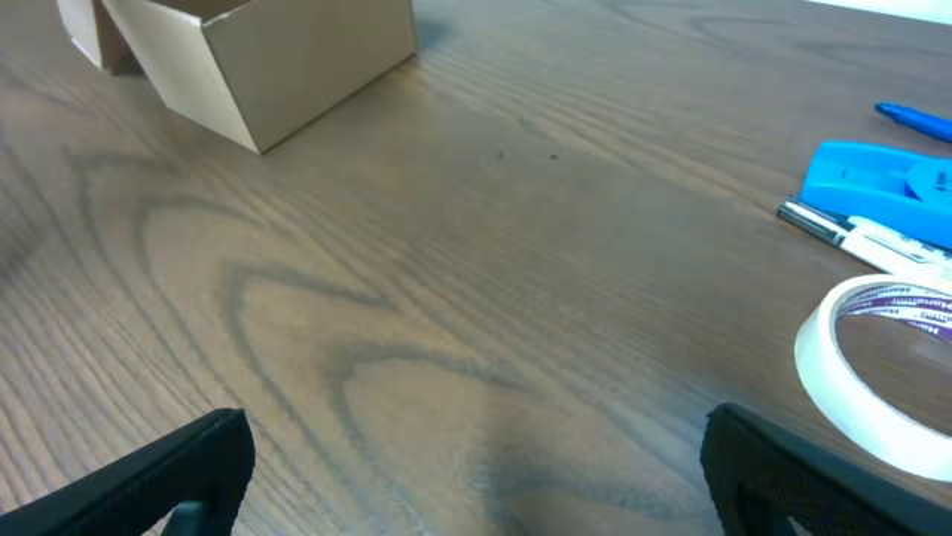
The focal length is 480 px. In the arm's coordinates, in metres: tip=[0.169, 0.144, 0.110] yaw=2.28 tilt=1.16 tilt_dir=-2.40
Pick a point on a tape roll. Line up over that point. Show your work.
Tape roll: at (878, 371)
Where the gripper would land: below the picture
Offset right in the picture: about 0.184 m
Offset up in the picture: about 0.079 m
Picture right, in the arm's axes = (cos(yaw), sin(yaw)) = (cos(2.28), sin(2.28)) = (-0.651, 0.759)
Picture up, in the arm's axes = (-sin(yaw), cos(yaw)) = (-0.759, -0.651)
Move = offset right * picture right + offset up * picture up = 0.184 * (-0.651, 0.759) + 0.079 * (-0.759, -0.651) = (-0.180, 0.088) m
New position = tip + move = (0.169, 0.144) + (-0.180, 0.088) = (-0.011, 0.232) m
Distance to move = sqrt((-0.180)^2 + 0.088^2) = 0.200 m
Lined up already (within 0.02 m)? 0.200 >= 0.02, so no
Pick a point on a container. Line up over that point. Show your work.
Container: at (268, 54)
Where the gripper would land: below the picture
Offset right in the picture: about -0.147 m
Offset up in the picture: about 0.291 m
Picture right, in the arm's axes = (cos(yaw), sin(yaw)) = (cos(2.28), sin(2.28)) = (-0.651, 0.759)
Picture up, in the arm's axes = (-sin(yaw), cos(yaw)) = (-0.759, -0.651)
Move = offset right * picture right + offset up * picture up = -0.147 * (-0.651, 0.759) + 0.291 * (-0.759, -0.651) = (-0.125, -0.301) m
New position = tip + move = (0.169, 0.144) + (-0.125, -0.301) = (0.044, -0.157) m
Distance to move = sqrt((-0.125)^2 + (-0.301)^2) = 0.326 m
Lined up already (within 0.02 m)? 0.326 >= 0.02, so no
